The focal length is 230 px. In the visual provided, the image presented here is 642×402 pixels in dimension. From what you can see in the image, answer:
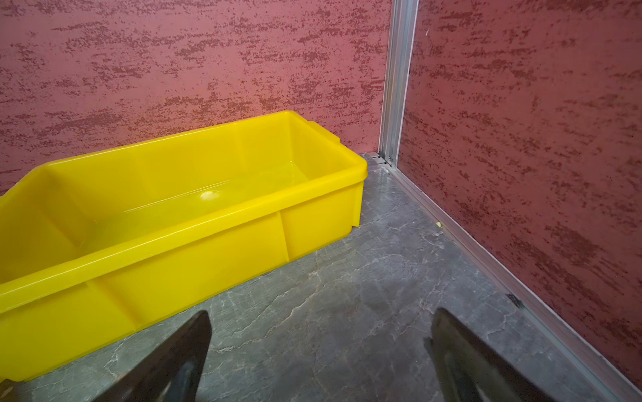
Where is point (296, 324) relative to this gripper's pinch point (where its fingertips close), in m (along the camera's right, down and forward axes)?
(-0.018, 0.064, 0.119)

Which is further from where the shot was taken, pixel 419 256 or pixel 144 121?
pixel 144 121

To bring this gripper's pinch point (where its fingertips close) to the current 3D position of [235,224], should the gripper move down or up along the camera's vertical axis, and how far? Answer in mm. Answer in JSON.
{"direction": "up", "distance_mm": 27}

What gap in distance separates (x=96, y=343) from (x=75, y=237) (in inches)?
6.93

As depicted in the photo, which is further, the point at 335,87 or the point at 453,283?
the point at 335,87

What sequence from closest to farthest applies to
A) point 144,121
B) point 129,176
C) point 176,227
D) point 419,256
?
point 176,227 < point 419,256 < point 129,176 < point 144,121

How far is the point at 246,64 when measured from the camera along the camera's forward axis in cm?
37.6

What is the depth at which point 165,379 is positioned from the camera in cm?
7.0

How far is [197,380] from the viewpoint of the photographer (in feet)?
0.284

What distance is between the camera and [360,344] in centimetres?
19.5

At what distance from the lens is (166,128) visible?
0.395 m

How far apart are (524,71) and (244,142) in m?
0.383

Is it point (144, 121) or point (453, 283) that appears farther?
point (144, 121)

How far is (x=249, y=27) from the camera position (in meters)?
0.353

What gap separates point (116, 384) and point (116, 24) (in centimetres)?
43.1

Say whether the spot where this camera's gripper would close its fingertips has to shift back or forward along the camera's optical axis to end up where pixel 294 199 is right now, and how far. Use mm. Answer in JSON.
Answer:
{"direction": "forward", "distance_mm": 118}

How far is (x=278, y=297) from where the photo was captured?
234mm

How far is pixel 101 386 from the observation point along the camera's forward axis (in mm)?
183

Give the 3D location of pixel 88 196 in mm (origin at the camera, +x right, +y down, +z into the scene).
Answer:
(-321, 1, 316)

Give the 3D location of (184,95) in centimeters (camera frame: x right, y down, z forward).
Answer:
(-22.1, -15.6, 37.6)

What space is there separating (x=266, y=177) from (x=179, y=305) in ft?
0.784

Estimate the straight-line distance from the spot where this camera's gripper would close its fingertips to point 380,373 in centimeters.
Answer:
12.8

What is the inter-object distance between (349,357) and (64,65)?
0.508 m

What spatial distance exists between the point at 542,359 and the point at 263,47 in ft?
1.577

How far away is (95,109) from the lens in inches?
14.01

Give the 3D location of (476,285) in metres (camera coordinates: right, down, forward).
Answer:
(0.164, 0.087, 0.230)

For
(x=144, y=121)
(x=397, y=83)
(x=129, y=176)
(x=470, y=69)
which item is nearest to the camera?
(x=470, y=69)
